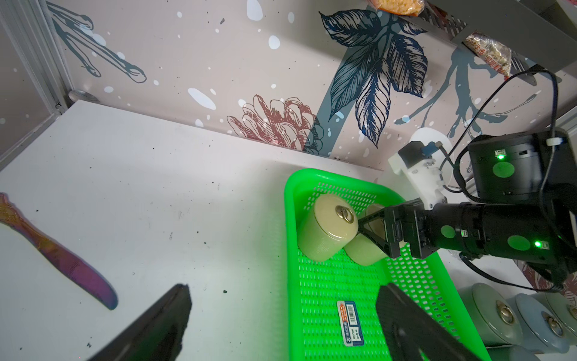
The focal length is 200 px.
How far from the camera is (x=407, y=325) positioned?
75 mm

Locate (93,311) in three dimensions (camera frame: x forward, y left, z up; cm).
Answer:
(23.0, 21.8, -14.4)

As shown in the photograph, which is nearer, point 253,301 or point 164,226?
point 253,301

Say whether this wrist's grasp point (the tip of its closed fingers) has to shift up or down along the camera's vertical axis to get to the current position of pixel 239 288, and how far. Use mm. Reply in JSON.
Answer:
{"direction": "down", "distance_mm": 101}

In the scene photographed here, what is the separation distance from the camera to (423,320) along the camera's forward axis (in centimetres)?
7.1

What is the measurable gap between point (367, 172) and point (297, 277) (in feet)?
1.432

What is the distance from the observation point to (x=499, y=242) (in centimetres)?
20.1

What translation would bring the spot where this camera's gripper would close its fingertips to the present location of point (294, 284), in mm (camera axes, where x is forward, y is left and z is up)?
(127, -10, -60)

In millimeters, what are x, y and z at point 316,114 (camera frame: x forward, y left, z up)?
(520, -81, 150)

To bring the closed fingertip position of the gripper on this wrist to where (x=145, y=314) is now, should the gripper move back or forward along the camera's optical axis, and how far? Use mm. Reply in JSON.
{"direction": "back", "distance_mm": 23}

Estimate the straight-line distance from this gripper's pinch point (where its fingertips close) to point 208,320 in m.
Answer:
0.227

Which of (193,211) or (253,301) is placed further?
(193,211)

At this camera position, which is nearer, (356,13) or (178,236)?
(178,236)

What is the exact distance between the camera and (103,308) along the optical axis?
23.4 centimetres

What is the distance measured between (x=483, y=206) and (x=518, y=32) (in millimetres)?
220

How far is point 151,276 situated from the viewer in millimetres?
268

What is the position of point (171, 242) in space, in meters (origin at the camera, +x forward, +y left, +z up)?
(0.300, 0.169, -0.092)

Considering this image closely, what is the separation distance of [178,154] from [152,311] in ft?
1.241

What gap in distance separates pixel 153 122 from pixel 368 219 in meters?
0.459

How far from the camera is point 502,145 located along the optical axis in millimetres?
186

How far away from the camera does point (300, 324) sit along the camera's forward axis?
20.1cm

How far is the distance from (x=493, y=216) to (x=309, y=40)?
0.397m

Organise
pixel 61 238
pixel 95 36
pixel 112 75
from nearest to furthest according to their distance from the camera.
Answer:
1. pixel 61 238
2. pixel 95 36
3. pixel 112 75

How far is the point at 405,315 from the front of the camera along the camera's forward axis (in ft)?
0.249

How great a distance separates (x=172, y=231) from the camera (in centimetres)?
31.1

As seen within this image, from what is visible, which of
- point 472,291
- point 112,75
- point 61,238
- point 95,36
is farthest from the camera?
point 112,75

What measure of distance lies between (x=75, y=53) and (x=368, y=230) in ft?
2.017
